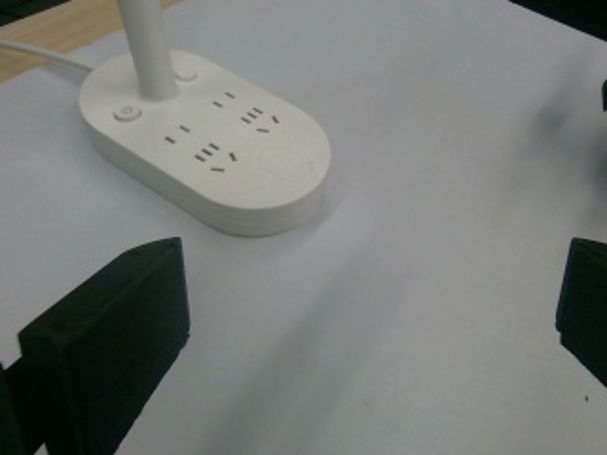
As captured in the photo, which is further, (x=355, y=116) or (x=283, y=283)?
(x=355, y=116)

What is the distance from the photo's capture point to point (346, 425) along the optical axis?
0.204 m

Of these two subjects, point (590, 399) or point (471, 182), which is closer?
point (590, 399)

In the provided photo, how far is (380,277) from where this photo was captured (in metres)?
0.253

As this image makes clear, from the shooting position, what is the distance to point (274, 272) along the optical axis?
24.9 centimetres

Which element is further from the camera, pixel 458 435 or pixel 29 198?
pixel 29 198

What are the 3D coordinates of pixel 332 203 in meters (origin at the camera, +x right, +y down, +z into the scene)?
(0.021, -0.016, 0.282)

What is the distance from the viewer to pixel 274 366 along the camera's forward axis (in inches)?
8.59

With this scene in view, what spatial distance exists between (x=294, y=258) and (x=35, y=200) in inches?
6.47

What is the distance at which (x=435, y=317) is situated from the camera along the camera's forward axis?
0.792ft

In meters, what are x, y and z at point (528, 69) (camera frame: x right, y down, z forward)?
(0.230, -0.162, 0.402)

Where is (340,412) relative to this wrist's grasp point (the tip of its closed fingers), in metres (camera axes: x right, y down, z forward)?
(0.000, 0.088, 0.096)

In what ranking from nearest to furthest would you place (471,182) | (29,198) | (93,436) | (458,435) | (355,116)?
(93,436) < (458,435) < (29,198) < (471,182) < (355,116)

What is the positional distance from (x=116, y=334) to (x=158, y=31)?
225mm

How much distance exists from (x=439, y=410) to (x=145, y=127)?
239mm

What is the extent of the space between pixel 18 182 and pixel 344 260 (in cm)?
21.1

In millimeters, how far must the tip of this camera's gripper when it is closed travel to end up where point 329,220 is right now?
163

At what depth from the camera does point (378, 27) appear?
417mm

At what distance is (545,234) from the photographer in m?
0.284

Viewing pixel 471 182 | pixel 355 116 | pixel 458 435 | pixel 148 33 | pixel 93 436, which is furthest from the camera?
pixel 355 116

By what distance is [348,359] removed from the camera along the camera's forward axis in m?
0.223

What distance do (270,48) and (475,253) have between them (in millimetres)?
255

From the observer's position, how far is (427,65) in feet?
1.270

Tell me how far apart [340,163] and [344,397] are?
0.164m

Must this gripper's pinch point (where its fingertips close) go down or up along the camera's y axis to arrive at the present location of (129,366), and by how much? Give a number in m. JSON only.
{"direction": "down", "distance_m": 0.018}

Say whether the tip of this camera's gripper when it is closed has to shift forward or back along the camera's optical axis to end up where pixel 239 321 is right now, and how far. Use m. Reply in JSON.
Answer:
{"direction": "forward", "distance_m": 0.119}

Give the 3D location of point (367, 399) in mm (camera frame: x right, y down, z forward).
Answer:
(34, 90, 212)
